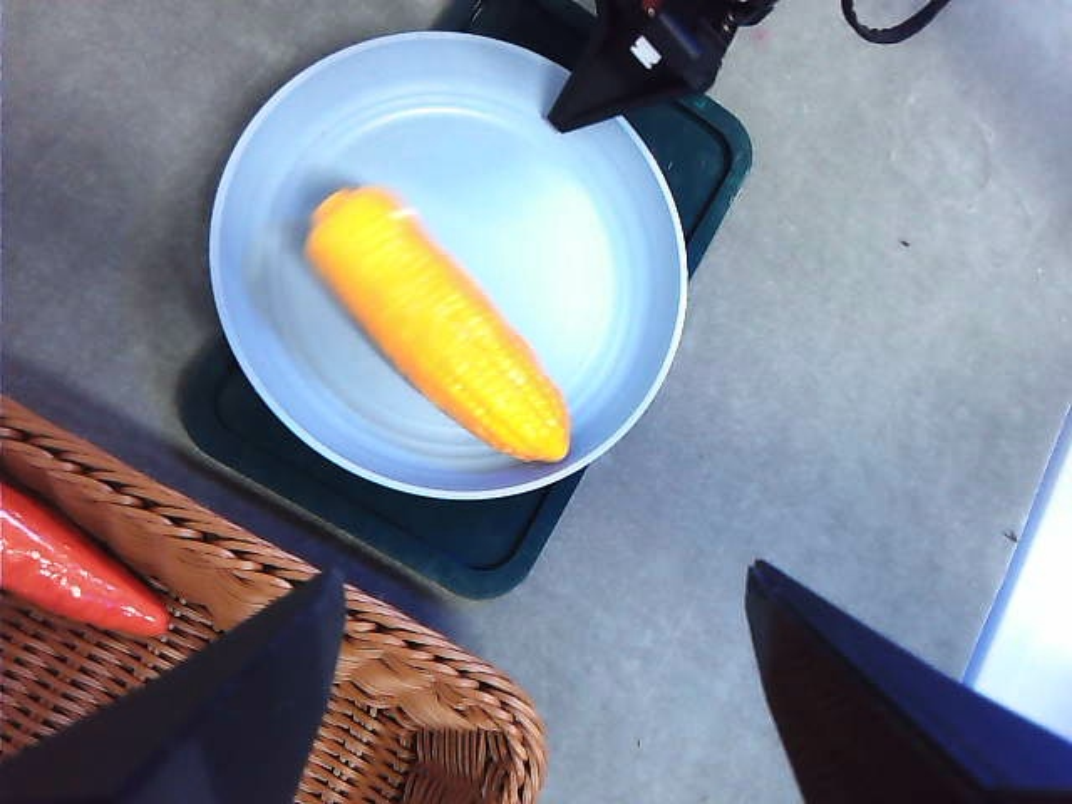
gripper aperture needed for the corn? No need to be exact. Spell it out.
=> Five centimetres
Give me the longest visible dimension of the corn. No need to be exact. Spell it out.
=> Fourteen centimetres
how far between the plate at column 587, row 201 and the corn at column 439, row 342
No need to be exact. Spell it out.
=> Eleven centimetres
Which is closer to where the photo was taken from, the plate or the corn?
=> The corn
